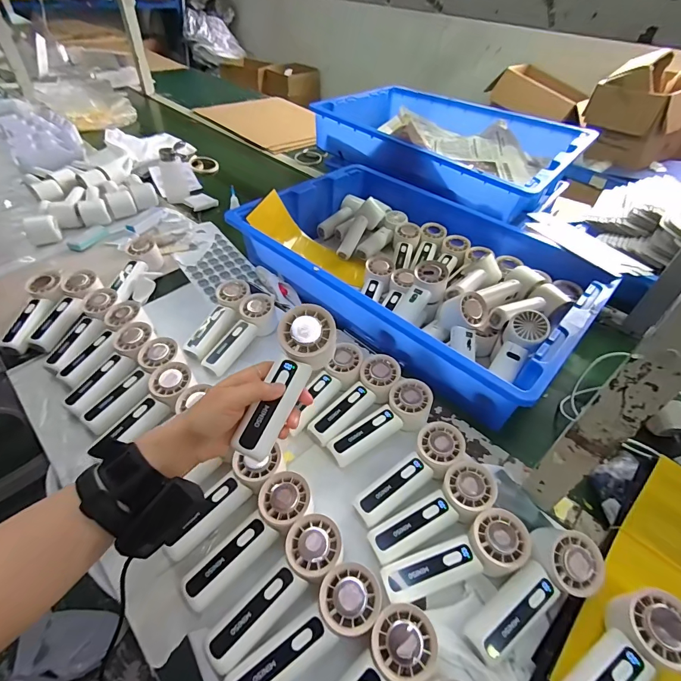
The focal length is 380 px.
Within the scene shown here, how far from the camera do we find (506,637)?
362mm

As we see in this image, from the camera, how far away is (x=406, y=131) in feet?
3.06

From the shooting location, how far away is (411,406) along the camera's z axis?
513mm

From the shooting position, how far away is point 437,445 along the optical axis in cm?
47.0

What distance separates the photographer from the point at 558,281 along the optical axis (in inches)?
29.56

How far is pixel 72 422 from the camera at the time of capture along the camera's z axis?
0.55 metres

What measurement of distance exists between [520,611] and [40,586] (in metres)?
0.42

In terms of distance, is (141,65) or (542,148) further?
(141,65)

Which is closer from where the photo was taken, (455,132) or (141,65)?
(455,132)

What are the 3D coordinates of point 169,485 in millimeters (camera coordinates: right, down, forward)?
(-145, 123, 323)

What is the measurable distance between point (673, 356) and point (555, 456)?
170 millimetres

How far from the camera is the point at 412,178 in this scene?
98.4 cm

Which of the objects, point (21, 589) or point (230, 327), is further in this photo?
point (230, 327)

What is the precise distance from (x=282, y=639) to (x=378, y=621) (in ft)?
0.30

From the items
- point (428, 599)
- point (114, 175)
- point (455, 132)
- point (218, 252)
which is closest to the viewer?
point (428, 599)

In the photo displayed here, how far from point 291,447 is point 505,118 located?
1.20m

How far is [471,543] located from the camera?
404 mm

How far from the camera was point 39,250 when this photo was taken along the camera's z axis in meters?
0.84

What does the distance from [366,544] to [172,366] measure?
350mm

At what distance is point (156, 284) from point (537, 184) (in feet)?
2.71

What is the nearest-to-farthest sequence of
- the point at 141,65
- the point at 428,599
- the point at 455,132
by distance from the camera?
the point at 428,599 → the point at 455,132 → the point at 141,65

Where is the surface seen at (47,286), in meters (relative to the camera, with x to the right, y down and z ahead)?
(-0.516, -0.095, 0.671)

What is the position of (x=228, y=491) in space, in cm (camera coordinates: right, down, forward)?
(-12.9, 17.4, 44.0)
